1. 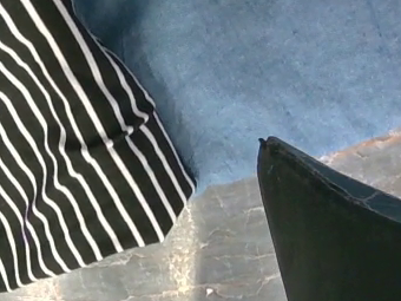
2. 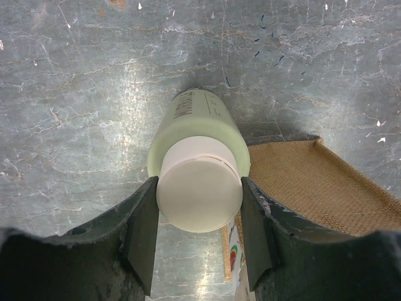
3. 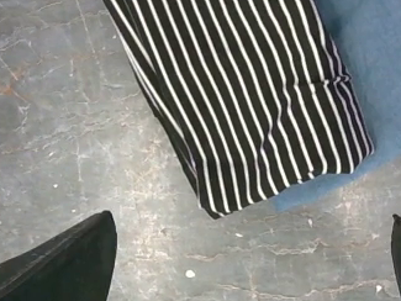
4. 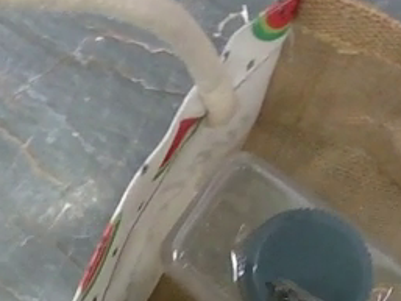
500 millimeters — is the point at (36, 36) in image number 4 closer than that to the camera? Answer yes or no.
Yes
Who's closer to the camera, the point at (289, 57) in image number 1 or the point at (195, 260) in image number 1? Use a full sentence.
Comparing how far the point at (289, 57) in image number 1 and the point at (195, 260) in image number 1 are from the camera, the nearer is the point at (289, 57) in image number 1.
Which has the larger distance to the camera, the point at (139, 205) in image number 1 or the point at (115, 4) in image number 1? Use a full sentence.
Comparing the point at (139, 205) in image number 1 with the point at (115, 4) in image number 1, the object at greater depth is the point at (139, 205) in image number 1.
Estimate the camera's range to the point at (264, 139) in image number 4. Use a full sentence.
From the look of it, the point at (264, 139) in image number 4 is 353 millimeters from the camera.
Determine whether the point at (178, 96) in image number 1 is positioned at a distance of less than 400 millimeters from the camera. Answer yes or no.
Yes
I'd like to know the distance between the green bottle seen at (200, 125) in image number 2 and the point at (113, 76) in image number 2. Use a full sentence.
The green bottle seen at (200, 125) in image number 2 and the point at (113, 76) in image number 2 are 155 millimeters apart.
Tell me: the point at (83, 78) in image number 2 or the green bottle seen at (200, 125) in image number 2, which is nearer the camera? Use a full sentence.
Of the point at (83, 78) in image number 2 and the green bottle seen at (200, 125) in image number 2, the one in front from the camera's view is the green bottle seen at (200, 125) in image number 2.
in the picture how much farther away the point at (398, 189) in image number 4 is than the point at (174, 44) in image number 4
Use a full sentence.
The front-to-back separation from the point at (174, 44) in image number 4 back to the point at (398, 189) in image number 4 is 175 millimeters.
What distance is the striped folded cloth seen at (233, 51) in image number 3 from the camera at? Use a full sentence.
The distance between the lens and the striped folded cloth seen at (233, 51) in image number 3 is 333 millimeters.
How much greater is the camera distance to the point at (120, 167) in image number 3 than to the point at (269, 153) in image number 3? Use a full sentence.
Compared with the point at (269, 153) in image number 3, the point at (120, 167) in image number 3 is farther from the lens by 81 millimeters.
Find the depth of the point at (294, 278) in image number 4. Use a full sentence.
The photo places the point at (294, 278) in image number 4 at a depth of 163 millimeters.
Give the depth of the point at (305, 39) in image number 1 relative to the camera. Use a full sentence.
Looking through the camera, the point at (305, 39) in image number 1 is about 197 millimeters away.
